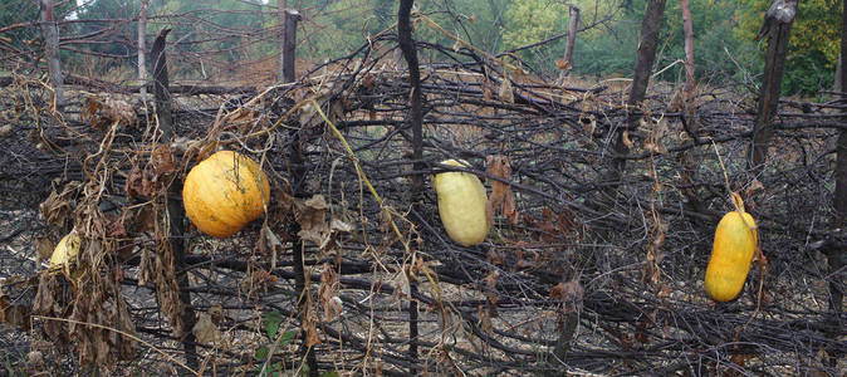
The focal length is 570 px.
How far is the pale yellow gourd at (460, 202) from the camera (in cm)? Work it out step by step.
Edges: (453, 158), (471, 245)
Physical size: about 34.5 cm
Apparent size = sqrt((471 - 453)^2 + (245 - 158)^2) = 89 px
Depth = focal length * physical size / apparent size = 570 * 34.5 / 89 = 221.0 cm
